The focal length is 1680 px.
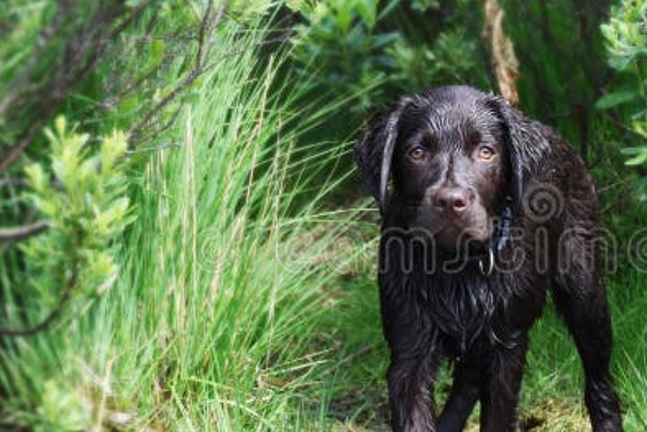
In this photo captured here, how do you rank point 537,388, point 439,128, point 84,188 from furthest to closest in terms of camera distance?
point 537,388, point 439,128, point 84,188

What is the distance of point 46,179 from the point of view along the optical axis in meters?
5.46

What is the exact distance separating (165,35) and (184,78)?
225 millimetres

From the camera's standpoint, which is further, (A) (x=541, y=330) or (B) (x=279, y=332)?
(A) (x=541, y=330)

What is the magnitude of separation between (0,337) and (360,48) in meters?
2.39

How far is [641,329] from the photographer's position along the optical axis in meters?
7.55

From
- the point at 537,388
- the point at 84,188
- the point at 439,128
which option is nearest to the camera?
the point at 84,188

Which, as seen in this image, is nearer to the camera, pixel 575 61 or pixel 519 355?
pixel 519 355

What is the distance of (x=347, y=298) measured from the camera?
8165mm

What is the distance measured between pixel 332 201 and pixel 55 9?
376 cm

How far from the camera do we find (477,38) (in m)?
8.37

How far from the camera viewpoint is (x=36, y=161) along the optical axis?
19.3 feet

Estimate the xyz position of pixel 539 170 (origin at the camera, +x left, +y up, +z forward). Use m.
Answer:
(-0.89, 0.19, 6.91)

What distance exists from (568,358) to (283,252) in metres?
1.54

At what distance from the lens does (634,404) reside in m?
7.27

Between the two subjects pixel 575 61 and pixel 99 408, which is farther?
pixel 575 61

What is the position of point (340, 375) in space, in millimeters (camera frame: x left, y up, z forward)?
(-80, -737, 7790)

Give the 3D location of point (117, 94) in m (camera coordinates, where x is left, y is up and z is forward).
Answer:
(0.73, 0.43, 6.07)

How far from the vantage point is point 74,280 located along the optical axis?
5.54 metres

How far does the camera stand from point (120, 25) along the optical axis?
18.9 ft

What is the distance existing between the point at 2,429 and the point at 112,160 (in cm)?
110

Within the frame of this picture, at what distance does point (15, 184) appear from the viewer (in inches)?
237

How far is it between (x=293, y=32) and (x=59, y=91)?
2.74 meters
